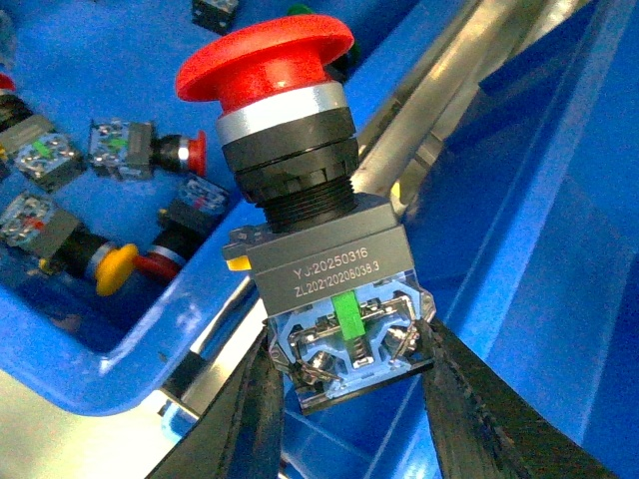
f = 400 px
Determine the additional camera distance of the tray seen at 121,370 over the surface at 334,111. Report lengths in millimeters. 36 mm
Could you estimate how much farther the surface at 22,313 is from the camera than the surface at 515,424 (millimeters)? 51 mm
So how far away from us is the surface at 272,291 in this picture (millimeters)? 84 mm
